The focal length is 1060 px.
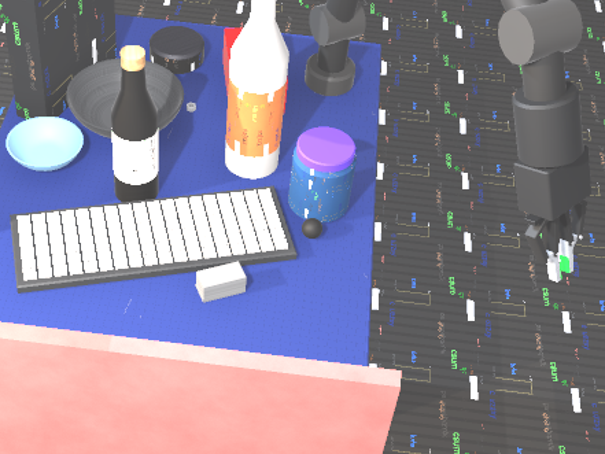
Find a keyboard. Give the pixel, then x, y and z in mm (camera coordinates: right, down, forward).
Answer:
[148,239], at (-199, 16, 1365)

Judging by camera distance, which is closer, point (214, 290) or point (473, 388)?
point (214, 290)

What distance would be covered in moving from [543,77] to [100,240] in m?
0.585

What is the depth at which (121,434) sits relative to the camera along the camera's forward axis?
1.122 m

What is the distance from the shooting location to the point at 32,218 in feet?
4.511

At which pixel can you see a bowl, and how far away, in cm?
[44,143], 149.4 cm

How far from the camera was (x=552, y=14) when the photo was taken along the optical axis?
109.8cm

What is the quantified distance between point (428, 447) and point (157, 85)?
105.6 cm

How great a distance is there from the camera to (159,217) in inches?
54.90

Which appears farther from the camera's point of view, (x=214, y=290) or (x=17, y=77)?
(x=17, y=77)

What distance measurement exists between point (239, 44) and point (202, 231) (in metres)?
0.244

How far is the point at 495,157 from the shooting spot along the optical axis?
2910 millimetres

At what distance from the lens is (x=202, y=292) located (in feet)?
4.308

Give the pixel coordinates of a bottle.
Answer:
(135,132)

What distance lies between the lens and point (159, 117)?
5.089 ft

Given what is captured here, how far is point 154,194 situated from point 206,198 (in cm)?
7.2

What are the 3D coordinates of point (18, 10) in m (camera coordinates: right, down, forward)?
(-0.374, -0.286, 1.394)

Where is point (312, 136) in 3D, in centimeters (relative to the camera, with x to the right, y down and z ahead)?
(1.2, -11.8, 139.7)

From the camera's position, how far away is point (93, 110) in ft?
5.083
